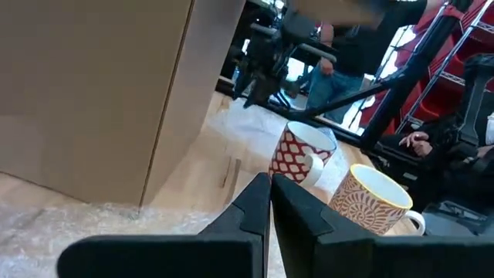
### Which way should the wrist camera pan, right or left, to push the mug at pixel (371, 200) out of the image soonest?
Left

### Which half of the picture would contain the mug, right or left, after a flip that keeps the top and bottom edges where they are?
Left

